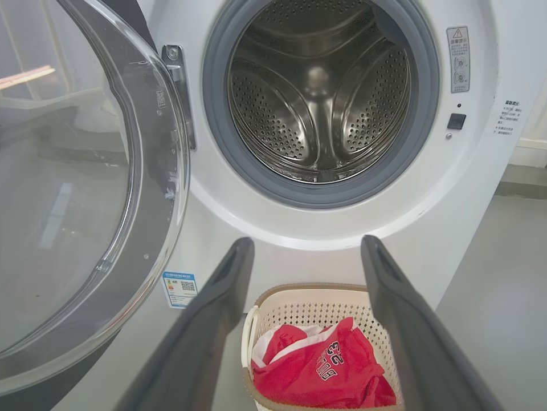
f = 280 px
The estimated depth of the point at <389, 199> from the camera is 18.3 inches.
The estimated depth of the point at <519, 270> from the camera is 30.5 inches.
The estimated depth of the point at <491, 273> from the camera is 30.2 inches.
